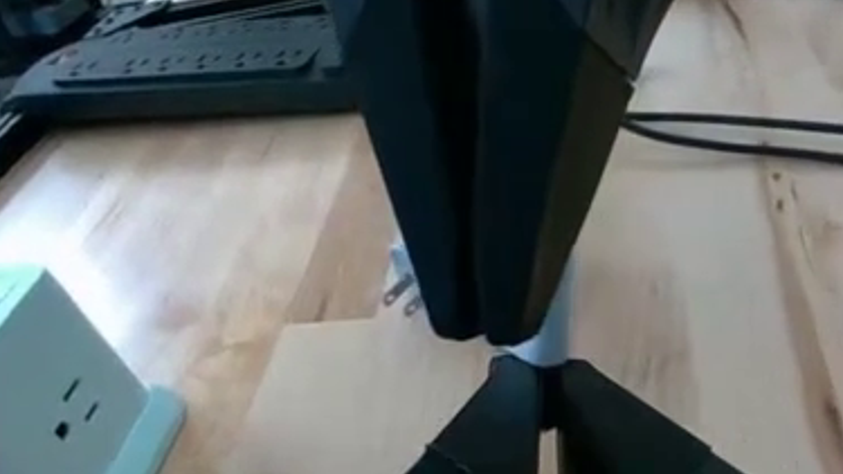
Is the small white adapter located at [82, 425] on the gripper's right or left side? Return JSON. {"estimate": "left"}
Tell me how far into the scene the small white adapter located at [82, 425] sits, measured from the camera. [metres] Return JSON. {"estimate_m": 0.264}
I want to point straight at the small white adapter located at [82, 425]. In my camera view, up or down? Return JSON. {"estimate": "down"}
